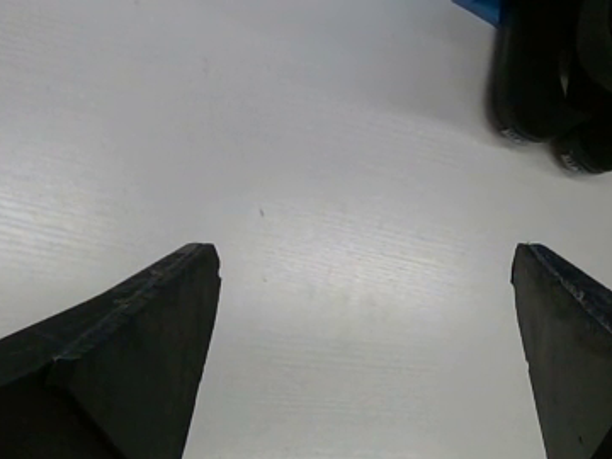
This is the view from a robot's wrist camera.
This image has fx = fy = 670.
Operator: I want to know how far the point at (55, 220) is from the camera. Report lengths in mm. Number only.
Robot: 411
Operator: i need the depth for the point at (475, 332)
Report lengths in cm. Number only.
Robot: 49.9
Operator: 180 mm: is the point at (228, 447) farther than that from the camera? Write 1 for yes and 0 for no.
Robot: 1
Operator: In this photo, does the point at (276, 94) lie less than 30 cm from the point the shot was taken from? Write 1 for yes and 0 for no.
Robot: 0
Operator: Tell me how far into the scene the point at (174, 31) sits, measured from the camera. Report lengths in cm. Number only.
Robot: 43.9
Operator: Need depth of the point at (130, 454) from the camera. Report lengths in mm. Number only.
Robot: 108
